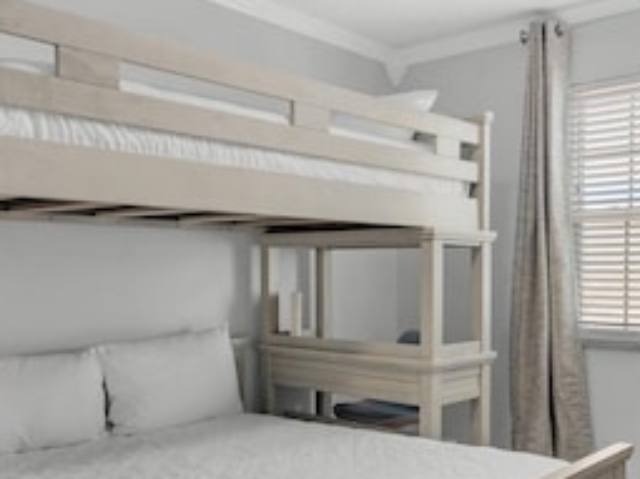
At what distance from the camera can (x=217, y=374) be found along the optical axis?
11.4ft

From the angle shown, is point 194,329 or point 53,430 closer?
point 53,430

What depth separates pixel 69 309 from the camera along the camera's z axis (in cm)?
339

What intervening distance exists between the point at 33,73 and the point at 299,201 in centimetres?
85

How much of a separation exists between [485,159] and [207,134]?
1.48 meters

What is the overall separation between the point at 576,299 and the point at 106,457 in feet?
7.87

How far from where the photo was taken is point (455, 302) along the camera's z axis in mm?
4380

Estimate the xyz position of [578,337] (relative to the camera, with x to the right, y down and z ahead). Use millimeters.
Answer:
(1354, 512, 3773)

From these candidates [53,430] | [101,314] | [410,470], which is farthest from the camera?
[101,314]

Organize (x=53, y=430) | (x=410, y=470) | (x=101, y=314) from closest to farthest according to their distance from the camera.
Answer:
1. (x=410, y=470)
2. (x=53, y=430)
3. (x=101, y=314)

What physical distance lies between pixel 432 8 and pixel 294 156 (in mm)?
1815

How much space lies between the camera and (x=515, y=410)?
154 inches

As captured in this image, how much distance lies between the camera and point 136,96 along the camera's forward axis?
2253 millimetres

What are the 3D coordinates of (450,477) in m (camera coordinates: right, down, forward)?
(0.41, 0.74, 2.28)

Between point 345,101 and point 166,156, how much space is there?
2.52ft

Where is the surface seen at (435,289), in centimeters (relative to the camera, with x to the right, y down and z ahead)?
(51, 22, 324)

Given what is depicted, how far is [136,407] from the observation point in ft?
10.4

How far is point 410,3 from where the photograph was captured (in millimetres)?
3970

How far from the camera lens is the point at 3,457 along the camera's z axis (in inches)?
110

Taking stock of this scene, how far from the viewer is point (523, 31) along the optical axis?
406cm

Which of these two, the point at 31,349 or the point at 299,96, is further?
the point at 31,349

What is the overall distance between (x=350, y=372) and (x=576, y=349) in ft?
3.97
